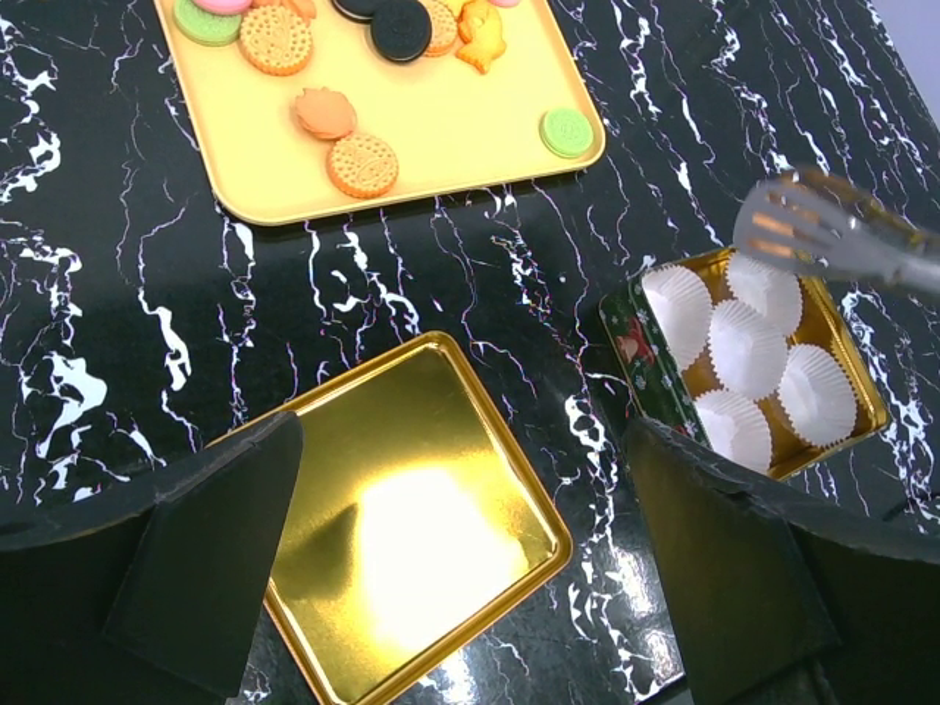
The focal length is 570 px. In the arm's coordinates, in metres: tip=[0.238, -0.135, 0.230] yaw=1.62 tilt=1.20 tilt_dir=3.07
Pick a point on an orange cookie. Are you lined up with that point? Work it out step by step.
Orange cookie: pixel (360, 162)
Going straight down, the gripper lands at: (360, 493)
Error right in the image ≈ -0.018 m
Error up in the image ≈ 0.221 m
Image right, in the arm's axes = (cos(yaw), sin(yaw)) = (cos(1.62), sin(1.62)) = (-0.049, 0.999)
Image up, in the arm's axes = (-sin(yaw), cos(yaw)) = (-0.999, -0.049)
Move = error right × image right + error up × image up = -0.018 × (-0.049, 0.999) + 0.221 × (-0.999, -0.049) = (-0.220, -0.029) m
Goal = tip + move = (0.238, -0.135) + (-0.220, -0.029) = (0.018, -0.164) m
Length of the move = √((-0.220)² + (-0.029)²) = 0.222 m
Lined up (within 0.02 m)? 0.222 ≥ 0.02, so no
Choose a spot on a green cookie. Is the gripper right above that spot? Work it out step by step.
Green cookie: pixel (213, 30)
Going straight down, the gripper lands at: (360, 493)
Error right in the image ≈ -0.126 m
Error up in the image ≈ 0.308 m
Image right, in the arm's axes = (cos(yaw), sin(yaw)) = (cos(1.62), sin(1.62)) = (-0.049, 0.999)
Image up, in the arm's axes = (-sin(yaw), cos(yaw)) = (-0.999, -0.049)
Move = error right × image right + error up × image up = -0.126 × (-0.049, 0.999) + 0.308 × (-0.999, -0.049) = (-0.302, -0.141) m
Goal = tip + move = (0.238, -0.135) + (-0.302, -0.141) = (-0.064, -0.276) m
Length of the move = √((-0.302)² + (-0.141)²) = 0.333 m
Lined up (within 0.02 m)? 0.333 ≥ 0.02, so no
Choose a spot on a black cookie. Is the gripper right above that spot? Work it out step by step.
Black cookie: pixel (400, 28)
Going straight down, the gripper lands at: (360, 493)
Error right in the image ≈ 0.002 m
Error up in the image ≈ 0.339 m
Image right, in the arm's axes = (cos(yaw), sin(yaw)) = (cos(1.62), sin(1.62)) = (-0.049, 0.999)
Image up, in the arm's axes = (-sin(yaw), cos(yaw)) = (-0.999, -0.049)
Move = error right × image right + error up × image up = 0.002 × (-0.049, 0.999) + 0.339 × (-0.999, -0.049) = (-0.339, -0.015) m
Goal = tip + move = (0.238, -0.135) + (-0.339, -0.015) = (-0.101, -0.150) m
Length of the move = √((-0.339)² + (-0.015)²) = 0.339 m
Lined up (within 0.02 m)? 0.339 ≥ 0.02, so no
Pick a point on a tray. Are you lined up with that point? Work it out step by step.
Tray: pixel (458, 125)
Going straight down, the gripper lands at: (360, 493)
Error right in the image ≈ 0.054 m
Error up in the image ≈ 0.279 m
Image right, in the arm's axes = (cos(yaw), sin(yaw)) = (cos(1.62), sin(1.62)) = (-0.049, 0.999)
Image up, in the arm's axes = (-sin(yaw), cos(yaw)) = (-0.999, -0.049)
Move = error right × image right + error up × image up = 0.054 × (-0.049, 0.999) + 0.279 × (-0.999, -0.049) = (-0.281, 0.040) m
Goal = tip + move = (0.238, -0.135) + (-0.281, 0.040) = (-0.043, -0.095) m
Length of the move = √((-0.281)² + 0.040²) = 0.284 m
Lined up (within 0.02 m)? 0.284 ≥ 0.02, so no
